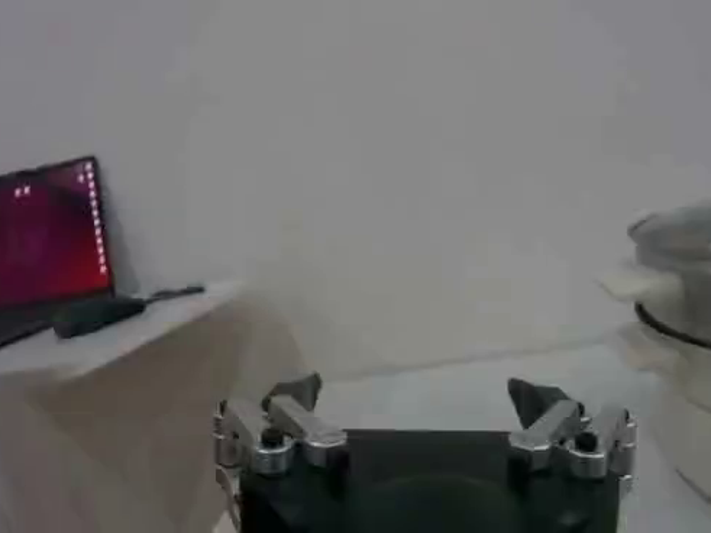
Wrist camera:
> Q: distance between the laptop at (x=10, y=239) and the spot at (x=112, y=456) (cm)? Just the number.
44.5
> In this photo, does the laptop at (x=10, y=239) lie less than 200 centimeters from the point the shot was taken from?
Yep
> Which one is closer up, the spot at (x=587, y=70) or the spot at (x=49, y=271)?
spot at (x=587, y=70)
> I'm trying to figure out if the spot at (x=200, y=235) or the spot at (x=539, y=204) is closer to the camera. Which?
spot at (x=539, y=204)
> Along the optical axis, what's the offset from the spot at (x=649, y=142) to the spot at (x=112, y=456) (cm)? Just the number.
32.1
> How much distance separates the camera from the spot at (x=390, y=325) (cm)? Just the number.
79.6
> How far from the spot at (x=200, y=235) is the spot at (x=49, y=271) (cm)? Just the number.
26.7
